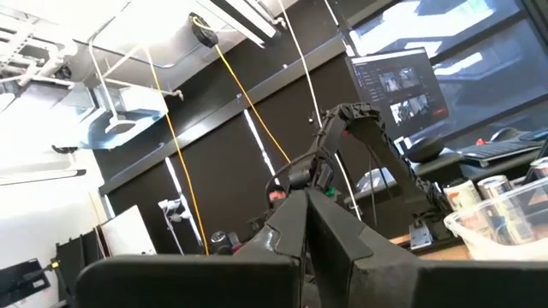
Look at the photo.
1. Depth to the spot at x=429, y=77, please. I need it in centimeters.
~128.2 centimeters
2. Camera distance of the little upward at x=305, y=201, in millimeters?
~94 millimeters
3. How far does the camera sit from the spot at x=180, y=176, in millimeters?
~3953 millimeters
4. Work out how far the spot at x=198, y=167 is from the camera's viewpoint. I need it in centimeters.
~383.0 centimeters
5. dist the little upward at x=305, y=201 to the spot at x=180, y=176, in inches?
~161.7 inches
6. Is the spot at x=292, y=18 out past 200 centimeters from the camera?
yes
